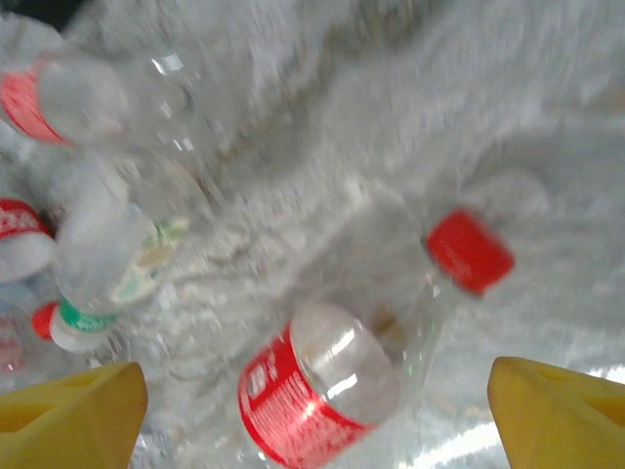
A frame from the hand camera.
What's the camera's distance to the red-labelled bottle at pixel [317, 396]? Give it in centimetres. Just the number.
14.8
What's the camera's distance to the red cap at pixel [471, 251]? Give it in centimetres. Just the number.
13.7
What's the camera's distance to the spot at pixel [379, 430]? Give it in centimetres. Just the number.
20.5
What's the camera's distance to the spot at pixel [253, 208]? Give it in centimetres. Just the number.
23.2
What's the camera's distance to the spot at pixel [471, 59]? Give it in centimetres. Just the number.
16.3
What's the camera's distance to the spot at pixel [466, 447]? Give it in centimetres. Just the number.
18.2
